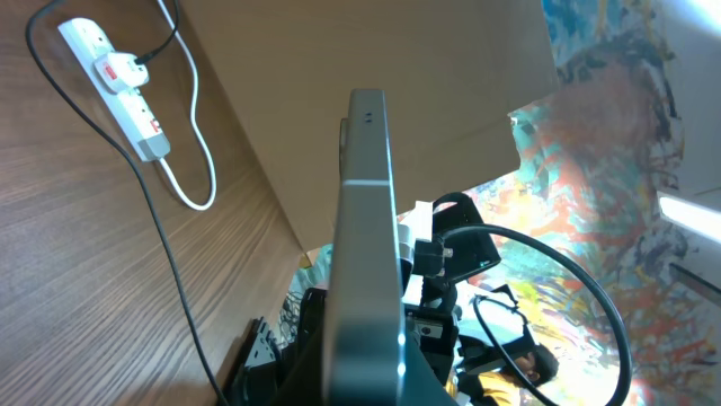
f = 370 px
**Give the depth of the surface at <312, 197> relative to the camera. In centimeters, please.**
101.7 cm

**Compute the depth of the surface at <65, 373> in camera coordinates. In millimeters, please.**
340 mm

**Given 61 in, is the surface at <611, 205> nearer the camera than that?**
no

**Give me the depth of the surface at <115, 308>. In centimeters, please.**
41.3 cm

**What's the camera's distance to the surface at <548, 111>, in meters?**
2.280 m

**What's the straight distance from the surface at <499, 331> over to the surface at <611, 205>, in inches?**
100.1 in

